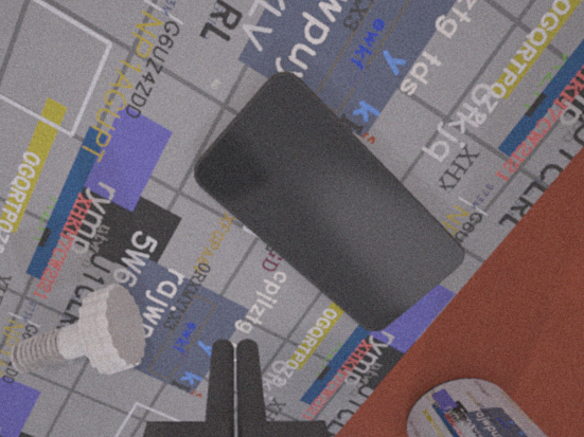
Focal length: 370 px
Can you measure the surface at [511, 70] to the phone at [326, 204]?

11.8 centimetres

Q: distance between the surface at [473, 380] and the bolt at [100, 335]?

24.6 centimetres

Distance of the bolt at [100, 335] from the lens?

17.3 centimetres

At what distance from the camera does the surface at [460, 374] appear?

27.7 centimetres

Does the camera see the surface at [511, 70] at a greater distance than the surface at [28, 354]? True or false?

true

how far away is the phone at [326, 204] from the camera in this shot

21.3 centimetres

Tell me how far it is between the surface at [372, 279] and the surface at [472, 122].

10.3 centimetres

